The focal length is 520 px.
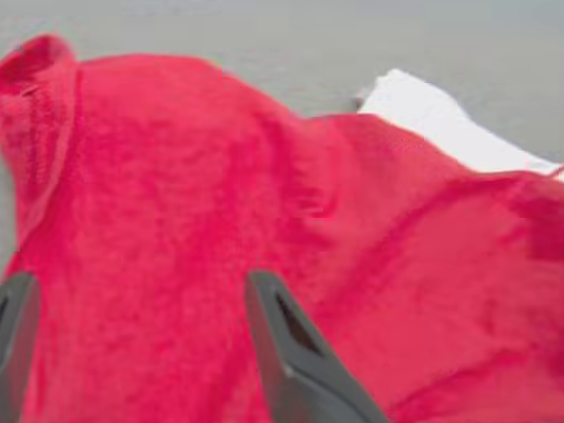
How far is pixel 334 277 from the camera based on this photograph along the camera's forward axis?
227 millimetres

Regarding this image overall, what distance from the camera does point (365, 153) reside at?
0.867 ft

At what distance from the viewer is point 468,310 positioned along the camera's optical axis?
0.246 meters

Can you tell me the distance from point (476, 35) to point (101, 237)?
1.409 ft

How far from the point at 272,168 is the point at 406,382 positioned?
0.103 metres

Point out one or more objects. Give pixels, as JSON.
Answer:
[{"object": "garment", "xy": [280, 267]}]

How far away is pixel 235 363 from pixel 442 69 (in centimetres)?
31.3

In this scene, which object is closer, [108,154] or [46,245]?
[46,245]

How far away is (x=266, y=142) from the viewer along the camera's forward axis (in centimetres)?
24.9

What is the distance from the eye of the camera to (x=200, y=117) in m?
0.236

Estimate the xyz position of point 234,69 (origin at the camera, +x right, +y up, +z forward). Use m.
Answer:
(-0.031, 0.091, 0.338)

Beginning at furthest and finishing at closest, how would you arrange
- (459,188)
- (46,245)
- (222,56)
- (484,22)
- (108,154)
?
(484,22) → (222,56) → (459,188) → (108,154) → (46,245)

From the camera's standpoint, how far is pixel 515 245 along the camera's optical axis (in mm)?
269

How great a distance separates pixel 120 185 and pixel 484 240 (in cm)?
16.7

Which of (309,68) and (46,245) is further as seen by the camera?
(309,68)

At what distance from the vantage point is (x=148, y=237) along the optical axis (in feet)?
0.699

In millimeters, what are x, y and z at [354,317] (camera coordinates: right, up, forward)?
(28, -43, 226)

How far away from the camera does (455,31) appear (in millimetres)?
511
